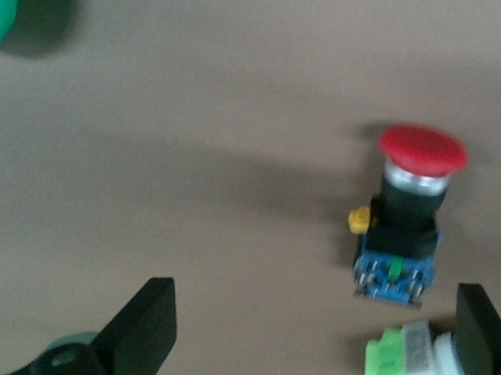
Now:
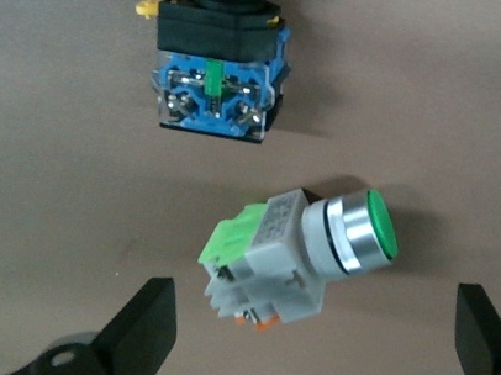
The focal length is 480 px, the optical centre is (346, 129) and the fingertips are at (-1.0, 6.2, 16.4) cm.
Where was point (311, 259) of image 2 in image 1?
out of view
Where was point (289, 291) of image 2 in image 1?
out of view
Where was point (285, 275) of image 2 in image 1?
out of view
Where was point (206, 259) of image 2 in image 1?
out of view
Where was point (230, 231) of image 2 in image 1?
[380, 352]
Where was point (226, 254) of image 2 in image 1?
out of view
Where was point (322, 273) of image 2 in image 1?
out of view
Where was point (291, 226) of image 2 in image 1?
[431, 358]
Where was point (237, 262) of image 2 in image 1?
out of view
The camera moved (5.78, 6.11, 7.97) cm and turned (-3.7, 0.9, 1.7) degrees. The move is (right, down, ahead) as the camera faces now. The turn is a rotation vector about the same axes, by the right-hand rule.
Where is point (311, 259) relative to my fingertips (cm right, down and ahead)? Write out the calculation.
Same point in image 1: out of view, so can't triangulate
Depth ≈ 15.4 cm
Right of the camera = (x − centre x) × depth ÷ focal length = (311 − 346) × 15.4 ÷ 480 = -1.1 cm
Down from the camera = (y − centre y) × depth ÷ focal length = (259 − 129) × 15.4 ÷ 480 = 4.2 cm
From the fingertips = (right, down, depth) − fingertips = (-1.1, 4.2, 15.4) − (-1.0, 6.2, 16.4) = (-0.1, -2.0, -1.0) cm
Between the fingers? no
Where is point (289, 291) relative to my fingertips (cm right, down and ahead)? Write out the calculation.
Same point in image 1: out of view, so can't triangulate
Depth ≈ 15.3 cm
Right of the camera = (x − centre x) × depth ÷ focal length = (289 − 346) × 15.3 ÷ 480 = -1.8 cm
Down from the camera = (y − centre y) × depth ÷ focal length = (291 − 129) × 15.3 ÷ 480 = 5.2 cm
From the fingertips = (right, down, depth) − fingertips = (-1.8, 5.2, 15.3) − (-1.0, 6.2, 16.4) = (-0.8, -1.0, -1.1) cm
Between the fingers? maybe
